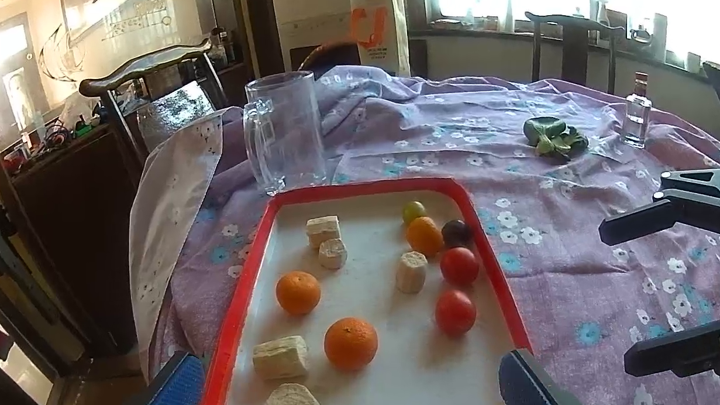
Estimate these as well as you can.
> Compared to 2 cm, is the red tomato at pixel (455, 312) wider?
yes
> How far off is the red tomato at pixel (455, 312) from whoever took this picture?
0.239 m
